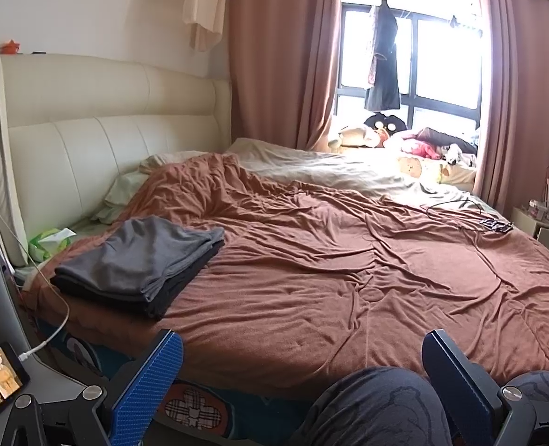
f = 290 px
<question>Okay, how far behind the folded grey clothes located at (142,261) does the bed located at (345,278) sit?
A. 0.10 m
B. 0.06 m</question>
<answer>A. 0.10 m</answer>
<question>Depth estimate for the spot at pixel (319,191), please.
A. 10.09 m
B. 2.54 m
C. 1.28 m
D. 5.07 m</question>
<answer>C. 1.28 m</answer>
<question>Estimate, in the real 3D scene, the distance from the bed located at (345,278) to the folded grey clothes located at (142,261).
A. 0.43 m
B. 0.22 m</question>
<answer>A. 0.43 m</answer>
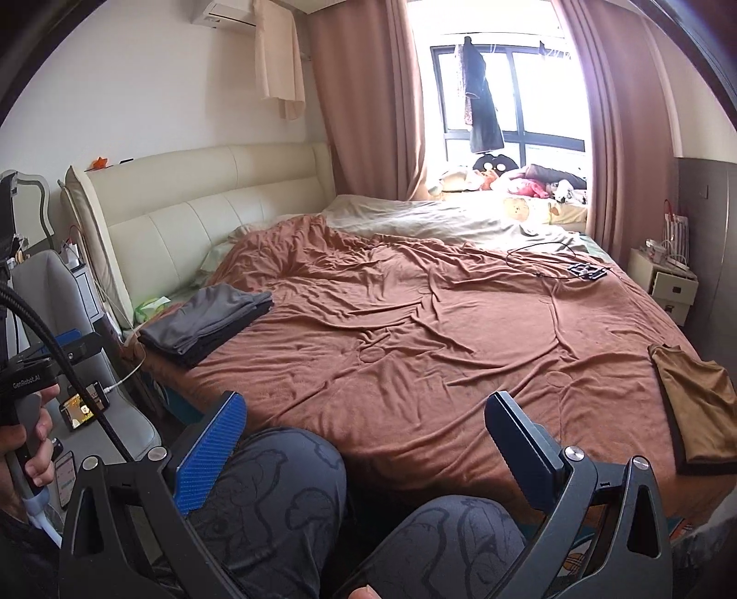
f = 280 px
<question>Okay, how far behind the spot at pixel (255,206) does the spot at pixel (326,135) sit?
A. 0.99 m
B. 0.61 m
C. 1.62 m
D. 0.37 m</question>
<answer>D. 0.37 m</answer>
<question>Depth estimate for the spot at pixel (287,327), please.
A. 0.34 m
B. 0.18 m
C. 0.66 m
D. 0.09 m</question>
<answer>C. 0.66 m</answer>
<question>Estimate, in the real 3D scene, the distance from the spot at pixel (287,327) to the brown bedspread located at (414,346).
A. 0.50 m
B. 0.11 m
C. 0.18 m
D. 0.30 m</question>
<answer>D. 0.30 m</answer>
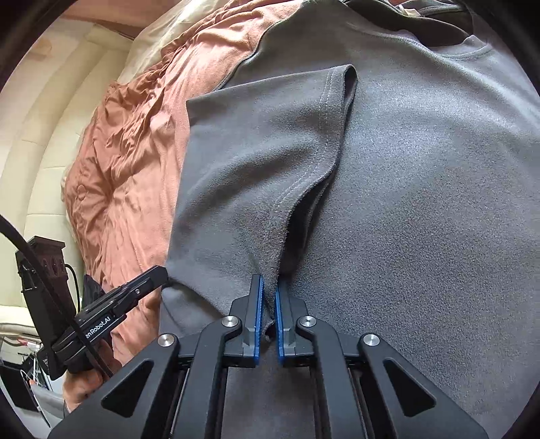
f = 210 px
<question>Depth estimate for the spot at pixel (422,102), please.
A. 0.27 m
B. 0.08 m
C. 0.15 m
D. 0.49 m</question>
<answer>B. 0.08 m</answer>
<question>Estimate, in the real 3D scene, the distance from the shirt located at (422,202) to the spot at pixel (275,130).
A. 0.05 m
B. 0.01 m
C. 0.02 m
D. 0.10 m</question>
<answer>D. 0.10 m</answer>
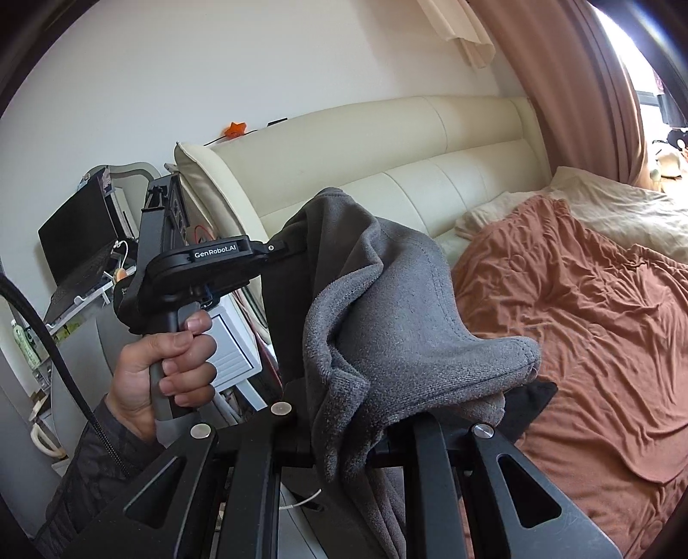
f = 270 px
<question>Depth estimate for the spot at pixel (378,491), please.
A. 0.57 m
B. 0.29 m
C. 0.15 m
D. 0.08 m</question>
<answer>D. 0.08 m</answer>
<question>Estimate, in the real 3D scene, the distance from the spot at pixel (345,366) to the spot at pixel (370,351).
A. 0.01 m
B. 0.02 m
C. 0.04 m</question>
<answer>A. 0.01 m</answer>
